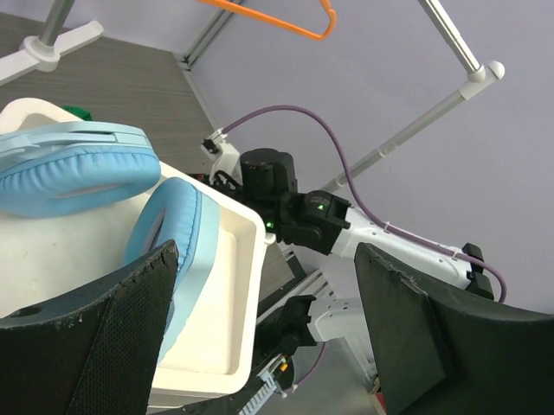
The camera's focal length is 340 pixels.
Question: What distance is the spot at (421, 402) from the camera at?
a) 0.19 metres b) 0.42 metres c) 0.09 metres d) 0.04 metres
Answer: c

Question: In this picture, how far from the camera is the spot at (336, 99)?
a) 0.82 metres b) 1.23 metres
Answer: a

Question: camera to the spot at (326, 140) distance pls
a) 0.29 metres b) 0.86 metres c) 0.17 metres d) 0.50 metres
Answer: b

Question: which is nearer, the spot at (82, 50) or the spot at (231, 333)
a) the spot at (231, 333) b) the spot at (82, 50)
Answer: a

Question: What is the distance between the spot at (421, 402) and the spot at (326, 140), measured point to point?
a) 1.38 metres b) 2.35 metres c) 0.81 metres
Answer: c

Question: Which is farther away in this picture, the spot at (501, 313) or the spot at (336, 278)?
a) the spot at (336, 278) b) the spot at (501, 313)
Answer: a

